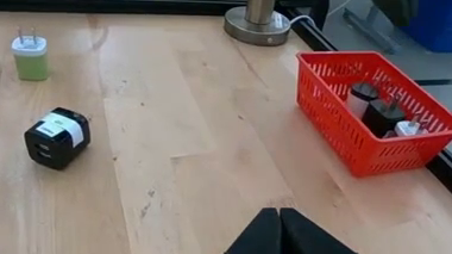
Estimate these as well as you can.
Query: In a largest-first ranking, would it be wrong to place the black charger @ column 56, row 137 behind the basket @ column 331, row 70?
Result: no
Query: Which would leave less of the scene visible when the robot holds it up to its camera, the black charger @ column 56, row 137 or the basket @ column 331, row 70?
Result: the basket
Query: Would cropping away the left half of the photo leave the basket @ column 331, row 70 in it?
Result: yes
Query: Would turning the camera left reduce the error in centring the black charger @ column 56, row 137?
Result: yes
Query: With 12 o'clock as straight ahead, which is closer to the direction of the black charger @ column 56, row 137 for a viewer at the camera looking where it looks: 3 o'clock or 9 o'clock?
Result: 9 o'clock
